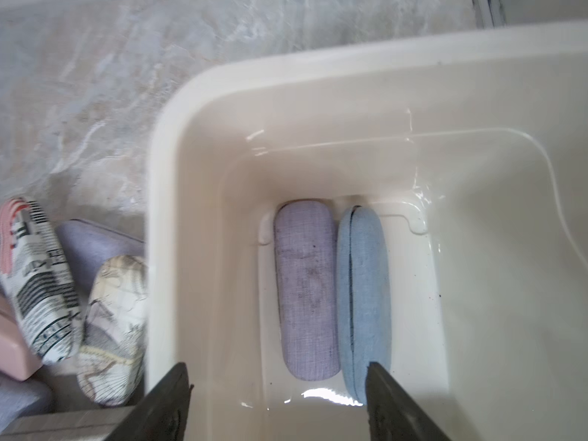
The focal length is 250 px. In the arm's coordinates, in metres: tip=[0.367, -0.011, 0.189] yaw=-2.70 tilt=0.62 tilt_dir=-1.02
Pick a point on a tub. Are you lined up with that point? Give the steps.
Tub: pixel (155, 241)
Spot straight below the gripper: (286, 314)
Gap right in the picture: about -0.052 m
Gap up in the picture: about 0.048 m
Picture right, in the arm's axes = (cos(yaw), sin(yaw)) = (cos(-2.70), sin(-2.70)) = (-0.904, -0.427)
Picture up, in the arm's axes = (-sin(yaw), cos(yaw)) = (0.427, -0.904)
Move = gap right * picture right + gap up * picture up = -0.052 * (-0.904, -0.427) + 0.048 * (0.427, -0.904) = (0.068, -0.021) m
Goal = tip + move = (0.367, -0.011) + (0.068, -0.021) = (0.435, -0.032) m
Length of the move = sqrt(0.068^2 + (-0.021)^2) = 0.071 m
Lined up (within 0.02 m)? 0.071 >= 0.02, so no
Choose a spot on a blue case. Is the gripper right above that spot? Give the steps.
Blue case: pixel (364, 303)
Spot straight below the gripper: (286, 314)
Gap right in the picture: about 0.067 m
Gap up in the picture: about 0.011 m
Picture right, in the arm's axes = (cos(yaw), sin(yaw)) = (cos(-2.70), sin(-2.70)) = (-0.904, -0.427)
Picture up, in the arm's axes = (-sin(yaw), cos(yaw)) = (0.427, -0.904)
Move = gap right * picture right + gap up * picture up = 0.067 * (-0.904, -0.427) + 0.011 * (0.427, -0.904) = (-0.056, -0.039) m
Goal = tip + move = (0.367, -0.011) + (-0.056, -0.039) = (0.311, -0.050) m
Length of the move = sqrt((-0.056)^2 + (-0.039)^2) = 0.068 m
Lined up (within 0.02 m)? 0.068 >= 0.02, so no
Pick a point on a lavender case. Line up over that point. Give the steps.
Lavender case: pixel (304, 291)
Spot straight below the gripper: (286, 314)
Gap right in the picture: about 0.017 m
Gap up in the picture: about 0.020 m
Picture right, in the arm's axes = (cos(yaw), sin(yaw)) = (cos(-2.70), sin(-2.70)) = (-0.904, -0.427)
Picture up, in the arm's axes = (-sin(yaw), cos(yaw)) = (0.427, -0.904)
Move = gap right * picture right + gap up * picture up = 0.017 * (-0.904, -0.427) + 0.020 * (0.427, -0.904) = (-0.007, -0.025) m
Goal = tip + move = (0.367, -0.011) + (-0.007, -0.025) = (0.360, -0.036) m
Length of the move = sqrt((-0.007)^2 + (-0.025)^2) = 0.026 m
Lined up already (within 0.02 m)? 0.026 >= 0.02, so no
